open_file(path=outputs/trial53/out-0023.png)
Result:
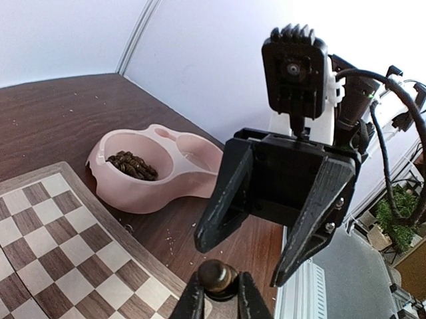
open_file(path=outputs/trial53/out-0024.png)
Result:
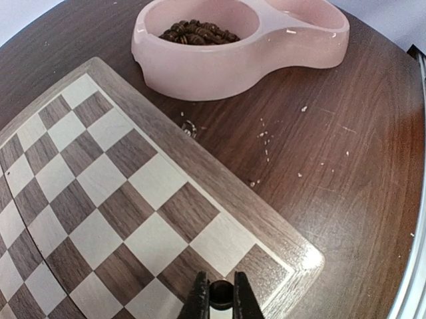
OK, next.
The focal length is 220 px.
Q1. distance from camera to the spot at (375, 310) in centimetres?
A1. Around 14.0 cm

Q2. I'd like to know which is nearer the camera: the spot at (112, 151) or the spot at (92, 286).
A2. The spot at (92, 286)

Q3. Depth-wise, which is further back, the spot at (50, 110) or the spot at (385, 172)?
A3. The spot at (385, 172)

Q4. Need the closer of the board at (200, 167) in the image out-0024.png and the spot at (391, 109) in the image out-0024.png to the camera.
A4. The board at (200, 167) in the image out-0024.png

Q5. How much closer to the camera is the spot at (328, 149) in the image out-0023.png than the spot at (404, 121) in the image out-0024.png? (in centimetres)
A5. 8.4 cm

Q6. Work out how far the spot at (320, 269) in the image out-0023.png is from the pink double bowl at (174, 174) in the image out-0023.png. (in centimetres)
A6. Around 38.3 cm

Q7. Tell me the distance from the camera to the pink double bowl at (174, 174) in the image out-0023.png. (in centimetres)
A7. Around 35.5 cm

